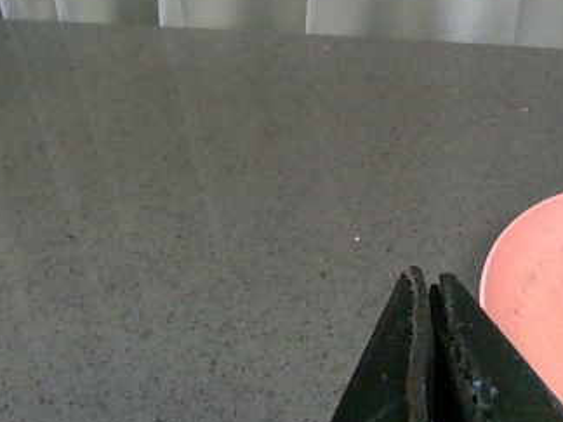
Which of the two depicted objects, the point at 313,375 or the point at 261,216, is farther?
the point at 261,216

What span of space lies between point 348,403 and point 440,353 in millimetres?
16

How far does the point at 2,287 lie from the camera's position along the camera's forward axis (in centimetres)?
43.7

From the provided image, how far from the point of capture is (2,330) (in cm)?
40.9

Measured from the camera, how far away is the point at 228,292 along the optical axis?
1.369 ft

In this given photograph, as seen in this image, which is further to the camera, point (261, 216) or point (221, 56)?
point (221, 56)

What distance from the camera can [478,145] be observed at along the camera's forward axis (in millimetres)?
517

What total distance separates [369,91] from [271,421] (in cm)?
33.2

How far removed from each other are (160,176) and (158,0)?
0.27 meters

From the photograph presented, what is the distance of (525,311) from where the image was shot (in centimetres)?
37.7

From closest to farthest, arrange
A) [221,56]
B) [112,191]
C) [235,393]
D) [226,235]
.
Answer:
[235,393]
[226,235]
[112,191]
[221,56]

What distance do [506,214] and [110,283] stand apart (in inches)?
10.02

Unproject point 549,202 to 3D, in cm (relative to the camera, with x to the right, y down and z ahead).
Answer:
(16.5, -0.5, 41.2)

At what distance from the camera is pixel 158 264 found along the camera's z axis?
1.449ft

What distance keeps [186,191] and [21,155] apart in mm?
145

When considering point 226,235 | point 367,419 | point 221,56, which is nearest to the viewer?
point 367,419

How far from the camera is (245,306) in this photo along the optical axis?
407 mm

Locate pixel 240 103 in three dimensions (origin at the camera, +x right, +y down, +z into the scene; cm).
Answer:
(-3.4, -9.2, 59.2)

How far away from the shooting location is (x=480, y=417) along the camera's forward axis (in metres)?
0.07

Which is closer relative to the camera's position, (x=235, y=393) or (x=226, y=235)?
(x=235, y=393)

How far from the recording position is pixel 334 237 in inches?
17.65

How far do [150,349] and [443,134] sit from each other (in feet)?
0.92

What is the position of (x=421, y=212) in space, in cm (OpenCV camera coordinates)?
(9.4, 0.1, 46.0)
